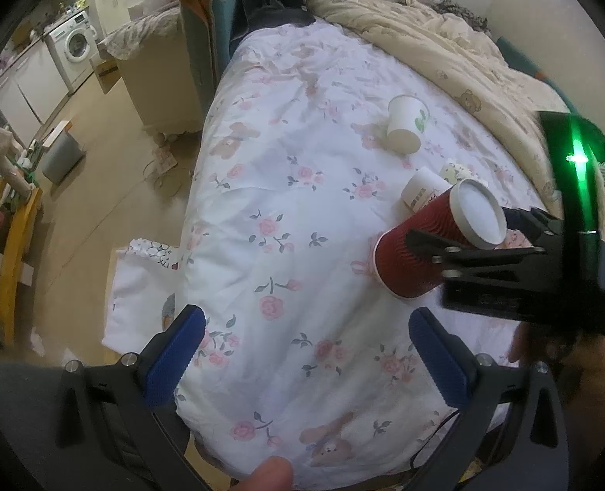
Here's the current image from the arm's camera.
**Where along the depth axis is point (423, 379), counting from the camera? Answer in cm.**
19.9 cm.

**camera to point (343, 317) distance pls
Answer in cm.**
About 21.7 cm from the camera.

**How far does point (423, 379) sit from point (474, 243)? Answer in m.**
Best guess: 0.155 m.

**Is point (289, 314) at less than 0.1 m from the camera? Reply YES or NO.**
NO

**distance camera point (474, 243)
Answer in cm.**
13.7 cm or so.

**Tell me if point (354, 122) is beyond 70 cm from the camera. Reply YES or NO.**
NO

